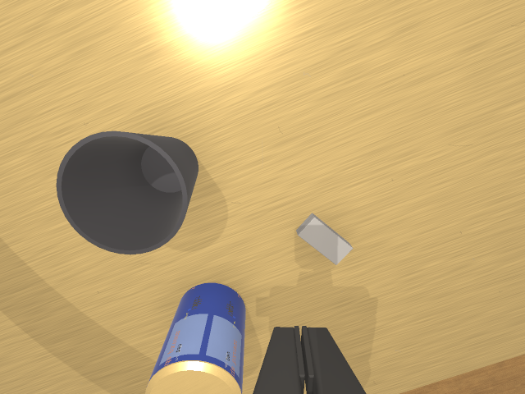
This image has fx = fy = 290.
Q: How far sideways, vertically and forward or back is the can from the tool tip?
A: 6.0 cm to the left, then 12.1 cm down, then 10.0 cm forward
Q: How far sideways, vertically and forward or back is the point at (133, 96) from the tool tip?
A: 13.1 cm to the left, then 5.8 cm up, then 20.5 cm forward
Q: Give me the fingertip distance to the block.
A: 20.6 cm
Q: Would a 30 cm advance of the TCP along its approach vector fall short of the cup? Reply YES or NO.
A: NO
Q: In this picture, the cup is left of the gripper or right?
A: left
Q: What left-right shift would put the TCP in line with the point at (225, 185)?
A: 5.1 cm to the left
